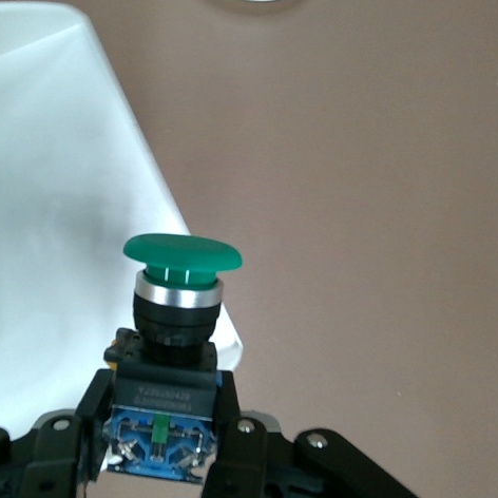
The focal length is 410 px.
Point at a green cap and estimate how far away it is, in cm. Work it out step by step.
Location: (180, 261)
Edges: (126, 254), (237, 268)
Span in the image = √((237 − 126)² + (268 − 254)²) = 112 px
Actual span ≈ 3.6 cm
Depth = focal length × actual span ÷ span in the image = 410 × 3.6 ÷ 112 = 13.2 cm
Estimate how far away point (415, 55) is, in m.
0.386
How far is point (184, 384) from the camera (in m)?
0.124
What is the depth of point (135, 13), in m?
0.349
